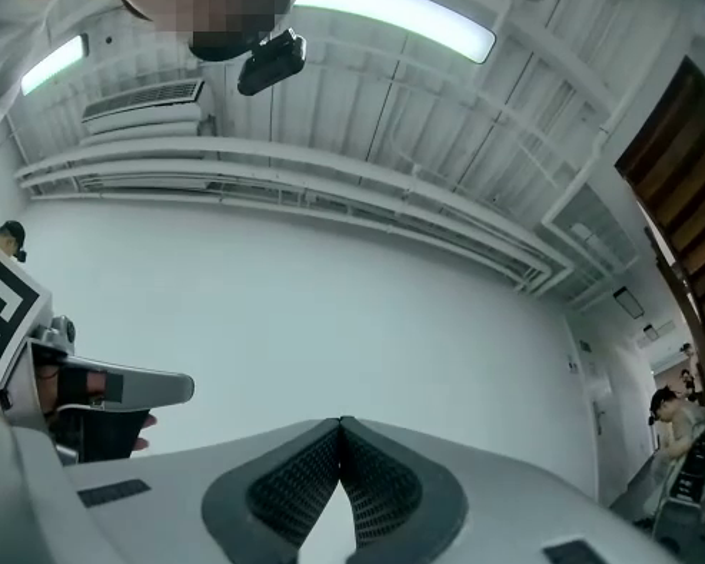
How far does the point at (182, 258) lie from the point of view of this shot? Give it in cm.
107.4 cm

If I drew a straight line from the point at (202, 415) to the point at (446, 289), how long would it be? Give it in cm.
159.2 cm

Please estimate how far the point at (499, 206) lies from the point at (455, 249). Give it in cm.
58.9 cm

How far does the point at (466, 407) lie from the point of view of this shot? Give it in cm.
96.0 cm

